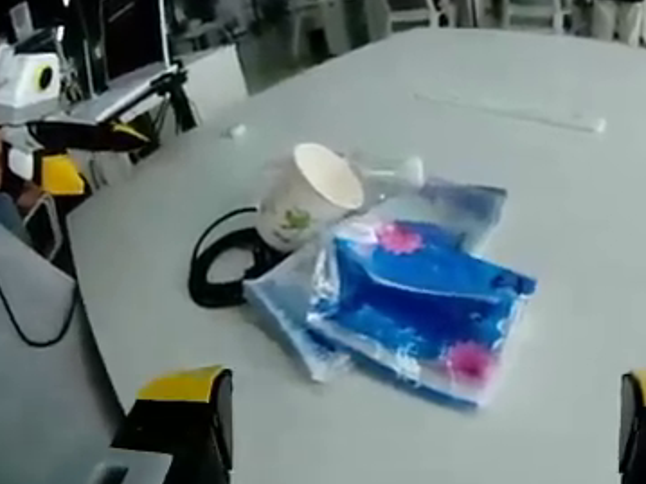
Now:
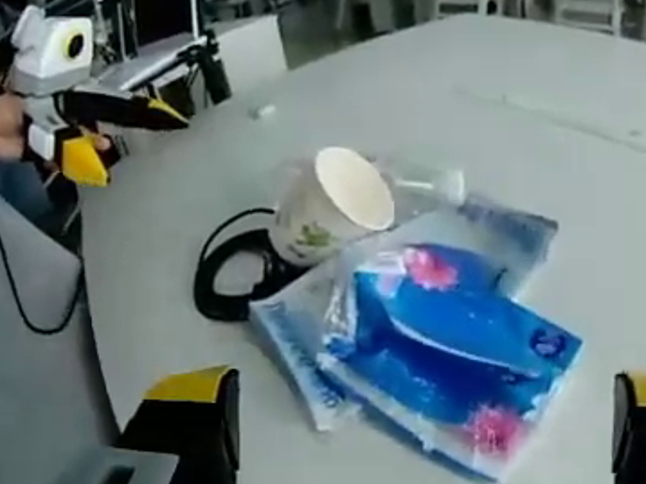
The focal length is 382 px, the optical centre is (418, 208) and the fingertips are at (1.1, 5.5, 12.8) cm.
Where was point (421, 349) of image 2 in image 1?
[398, 296]
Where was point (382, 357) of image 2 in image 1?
[363, 311]
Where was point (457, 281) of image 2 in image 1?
[423, 245]
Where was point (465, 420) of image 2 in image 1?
[441, 355]
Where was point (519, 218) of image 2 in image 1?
[472, 191]
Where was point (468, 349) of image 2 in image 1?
[438, 289]
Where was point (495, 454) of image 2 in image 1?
[470, 381]
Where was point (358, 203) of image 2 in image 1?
[333, 186]
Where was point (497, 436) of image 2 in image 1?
[471, 365]
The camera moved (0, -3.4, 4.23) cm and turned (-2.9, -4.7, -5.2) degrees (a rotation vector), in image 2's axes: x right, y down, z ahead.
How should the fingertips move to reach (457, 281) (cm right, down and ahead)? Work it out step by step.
Match in image 1: (423, 245)
Lens distortion: small
Without the rotation = (423, 245) rotated by (2.9, 4.7, 5.2) degrees = (452, 227)
Parallax in y = 227 - 281 = -54 px
Pixels from centre = 227 - 208 = 19 px
Depth = (focal length · move down - pixels from centre · move ahead) / parallax = (382 · (-3.4) - 19 · 4.23) / (-54) = (-1298.8 - 80.37) / (-54) = -1379.17 / (-54) = 25.5 cm
Right of the camera = (x - centre x) · depth / focal length = (457 - 418) · 25.5 / 382 = 2.6 cm
Down from the camera = (y - centre y) · depth / focal length = (281 - 208) · 25.5 / 382 = 4.9 cm
Offset = (right, down, depth) - fingertips = (2.6, 4.9, 25.5) - (1.1, 5.5, 12.8) = (1.5, -0.6, 12.7) cm
Between the fingers? no
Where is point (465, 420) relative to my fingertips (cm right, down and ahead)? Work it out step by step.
Match in image 1: (441, 355)
Lens distortion: too large to triangulate
Estimated depth ≈ 18.2 cm
Right of the camera ≈ 2.5 cm
Down from the camera ≈ 11.4 cm
Offset = (right, down, depth) - fingertips = (2.5, 11.4, 18.2) - (1.1, 5.5, 12.8) = (1.4, 5.9, 5.4) cm
Between the fingers? no
